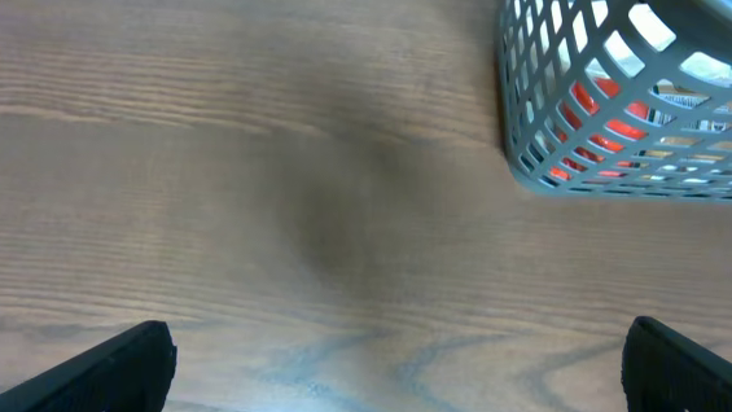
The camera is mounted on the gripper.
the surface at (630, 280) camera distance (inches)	15.6
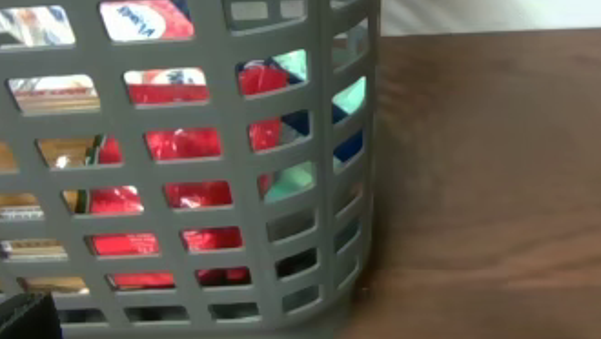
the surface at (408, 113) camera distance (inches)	18.8
